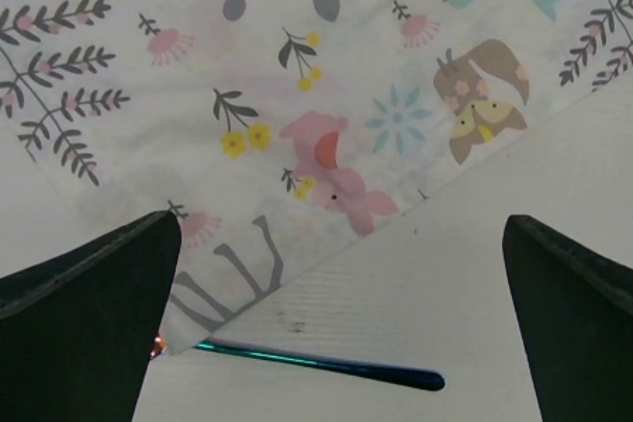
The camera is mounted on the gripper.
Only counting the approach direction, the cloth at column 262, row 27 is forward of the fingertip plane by 16.1 centimetres.
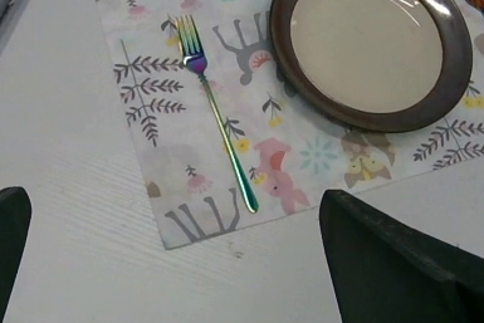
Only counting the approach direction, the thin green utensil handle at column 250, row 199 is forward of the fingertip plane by 17.6 centimetres.
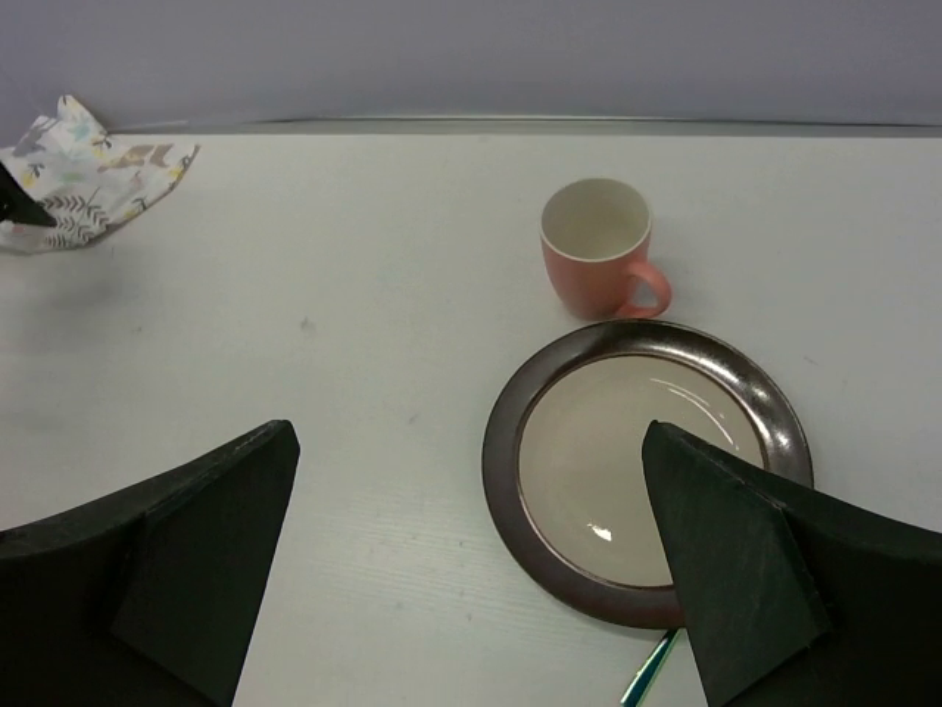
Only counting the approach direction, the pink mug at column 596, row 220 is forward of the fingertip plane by 30.1 centimetres.
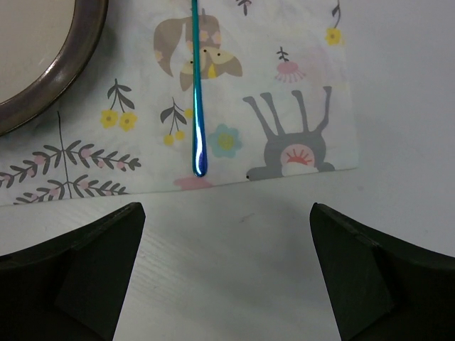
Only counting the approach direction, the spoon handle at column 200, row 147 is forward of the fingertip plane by 7.3 centimetres.
